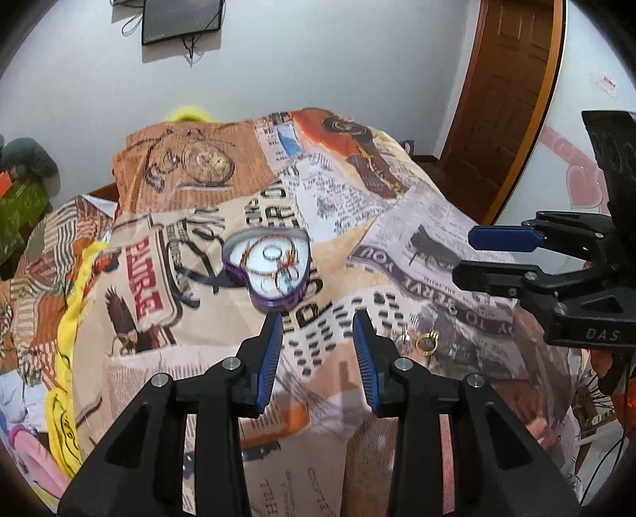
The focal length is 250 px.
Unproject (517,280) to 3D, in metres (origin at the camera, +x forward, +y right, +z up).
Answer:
(0.093, 0.100, -0.012)

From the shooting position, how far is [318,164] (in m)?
0.456

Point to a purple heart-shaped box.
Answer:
[268, 273]

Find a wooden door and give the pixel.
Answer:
[512, 99]

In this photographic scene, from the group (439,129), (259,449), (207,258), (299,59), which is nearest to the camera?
(259,449)

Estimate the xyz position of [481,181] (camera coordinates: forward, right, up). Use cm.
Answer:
(160.6, 132.7, 60.6)

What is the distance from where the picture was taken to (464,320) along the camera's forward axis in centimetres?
20.9

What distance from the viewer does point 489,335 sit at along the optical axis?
189 millimetres

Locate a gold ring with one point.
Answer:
(427, 341)

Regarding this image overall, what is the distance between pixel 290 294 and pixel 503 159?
6.432ft

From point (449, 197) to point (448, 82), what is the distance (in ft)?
3.388

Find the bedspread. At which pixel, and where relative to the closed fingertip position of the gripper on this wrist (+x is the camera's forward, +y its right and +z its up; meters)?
[397, 222], offset (0.190, 0.108, 0.081)

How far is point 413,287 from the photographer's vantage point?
0.246 meters

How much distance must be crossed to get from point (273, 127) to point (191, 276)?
613 millimetres

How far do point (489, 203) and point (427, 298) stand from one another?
190.3cm

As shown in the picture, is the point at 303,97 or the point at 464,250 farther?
the point at 303,97

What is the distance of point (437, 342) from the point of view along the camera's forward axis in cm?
19.2

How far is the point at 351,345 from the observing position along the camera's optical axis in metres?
0.189

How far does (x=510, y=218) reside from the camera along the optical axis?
1004 millimetres

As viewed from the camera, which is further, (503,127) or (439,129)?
(439,129)

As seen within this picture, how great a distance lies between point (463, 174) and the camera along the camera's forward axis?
5.810 feet
